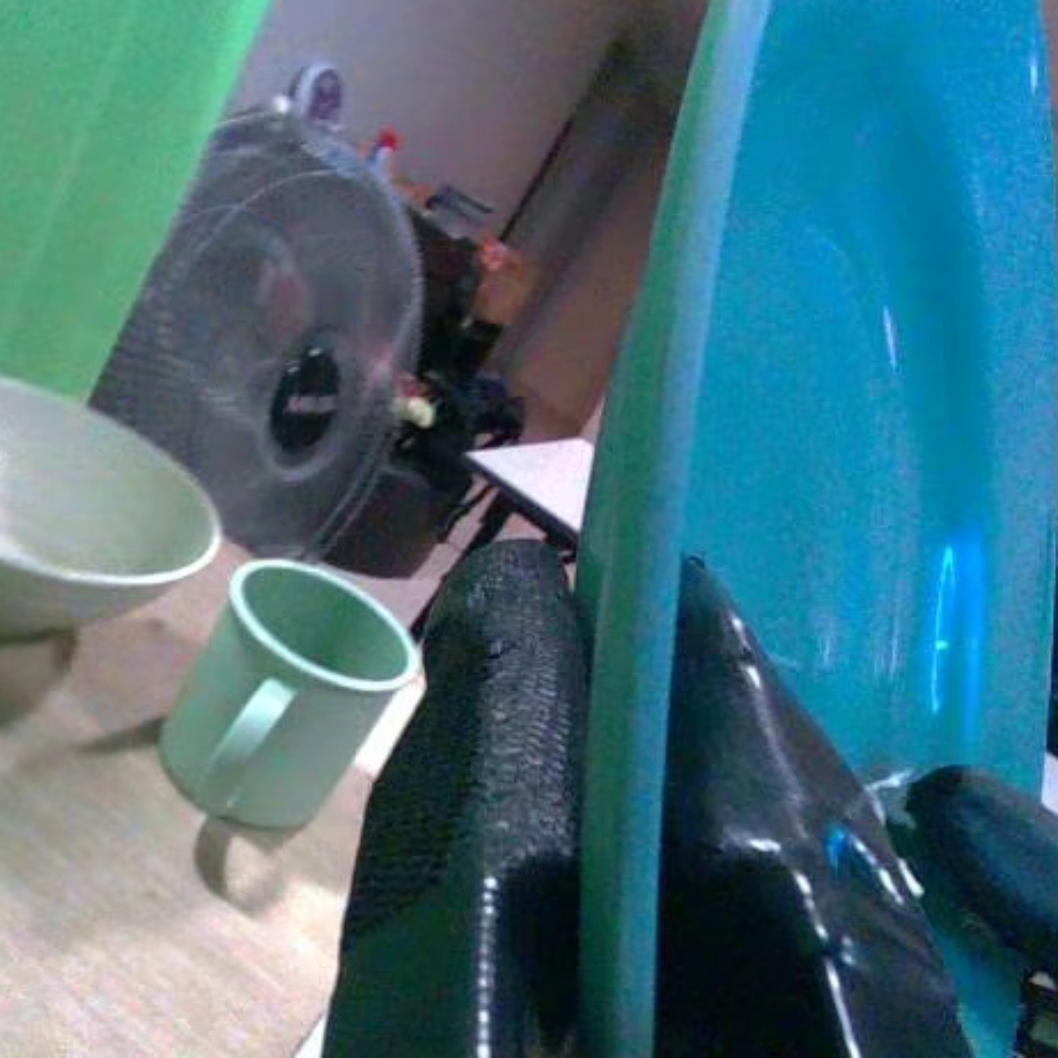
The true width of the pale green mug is 0.07m.
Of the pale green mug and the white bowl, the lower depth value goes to the pale green mug.
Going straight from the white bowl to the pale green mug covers 0.19m.
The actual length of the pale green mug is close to 0.11m.
